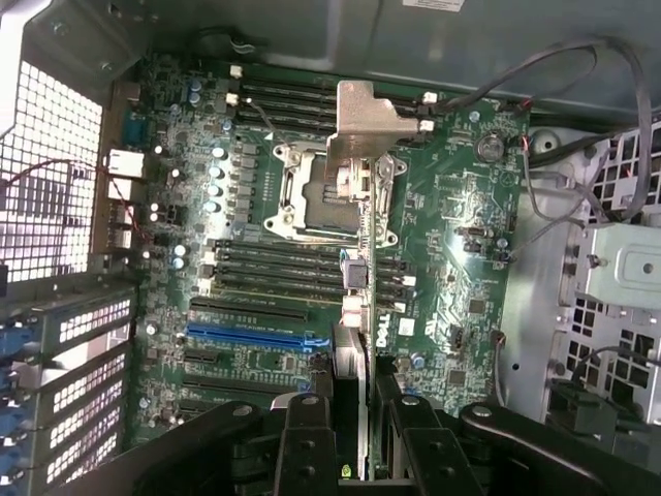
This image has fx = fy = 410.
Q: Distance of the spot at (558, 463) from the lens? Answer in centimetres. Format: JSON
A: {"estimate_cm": 8.4}
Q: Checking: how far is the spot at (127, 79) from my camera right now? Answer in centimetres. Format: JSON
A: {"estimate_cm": 28.5}
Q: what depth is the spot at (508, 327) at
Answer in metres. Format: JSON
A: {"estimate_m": 0.337}
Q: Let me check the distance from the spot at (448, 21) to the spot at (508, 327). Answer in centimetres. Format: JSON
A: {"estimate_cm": 23.7}
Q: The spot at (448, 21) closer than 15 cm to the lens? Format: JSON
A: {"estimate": false}
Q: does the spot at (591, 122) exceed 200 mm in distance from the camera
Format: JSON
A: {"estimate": true}
